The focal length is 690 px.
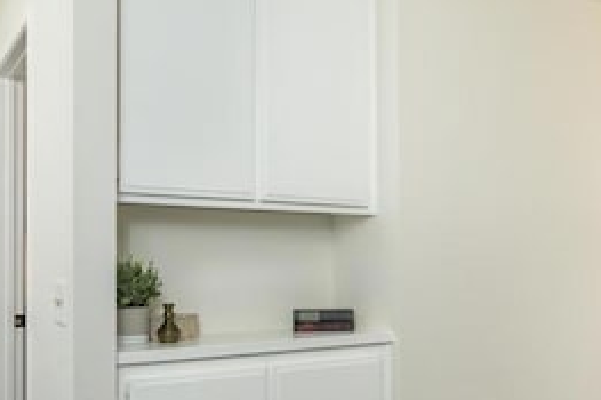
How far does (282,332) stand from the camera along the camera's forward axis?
2.84m

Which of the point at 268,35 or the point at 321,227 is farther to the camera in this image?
the point at 321,227

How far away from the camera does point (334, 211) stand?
2.74 m

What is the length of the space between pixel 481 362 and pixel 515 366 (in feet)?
0.71

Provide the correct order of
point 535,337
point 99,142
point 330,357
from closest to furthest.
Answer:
point 99,142 → point 330,357 → point 535,337

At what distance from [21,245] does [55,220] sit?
1.35 m

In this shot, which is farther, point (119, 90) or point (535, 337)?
point (535, 337)

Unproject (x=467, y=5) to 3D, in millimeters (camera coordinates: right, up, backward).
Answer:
(724, 827, -2996)

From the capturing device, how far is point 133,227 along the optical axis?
2.71 metres

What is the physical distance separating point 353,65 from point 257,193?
27.2 inches

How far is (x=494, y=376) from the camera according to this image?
290cm

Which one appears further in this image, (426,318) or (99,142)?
(426,318)

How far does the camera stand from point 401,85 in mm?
2766

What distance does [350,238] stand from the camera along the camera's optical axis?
116 inches

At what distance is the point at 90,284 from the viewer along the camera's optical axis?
6.78ft

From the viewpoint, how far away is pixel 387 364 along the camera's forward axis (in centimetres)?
267

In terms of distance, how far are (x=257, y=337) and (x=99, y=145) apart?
3.31ft

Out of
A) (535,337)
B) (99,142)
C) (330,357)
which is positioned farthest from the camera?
(535,337)

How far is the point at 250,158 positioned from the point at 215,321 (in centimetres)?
71

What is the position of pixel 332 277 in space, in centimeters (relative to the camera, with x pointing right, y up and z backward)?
(15, -35, -306)

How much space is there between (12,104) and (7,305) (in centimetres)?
95

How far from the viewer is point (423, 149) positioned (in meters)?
2.80

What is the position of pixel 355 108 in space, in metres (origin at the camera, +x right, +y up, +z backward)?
(0.23, 0.36, -2.81)
